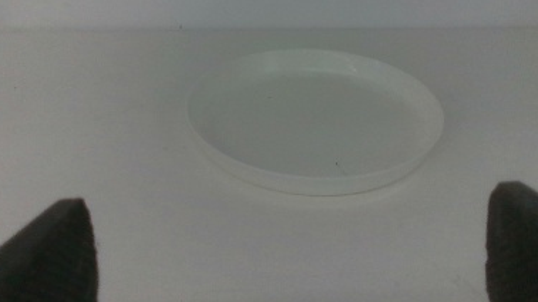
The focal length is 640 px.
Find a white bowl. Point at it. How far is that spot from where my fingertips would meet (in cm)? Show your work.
Where the fingertips would meet: pixel (303, 229), depth ≈ 11.9 cm
White bowl: pixel (316, 117), depth ≈ 48.6 cm
Ahead = object depth - fingertip depth = 48.6 - 11.9 = 36.7 cm
Right of the fingertips ≈ 2.2 cm
Down from the fingertips ≈ 0.4 cm
Total distance = √(ahead² + right² + down²) = √(36.7² + 2.2² + 0.4²) = 36.8 cm
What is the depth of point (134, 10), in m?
0.649
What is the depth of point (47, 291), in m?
0.095
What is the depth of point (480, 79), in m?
0.563
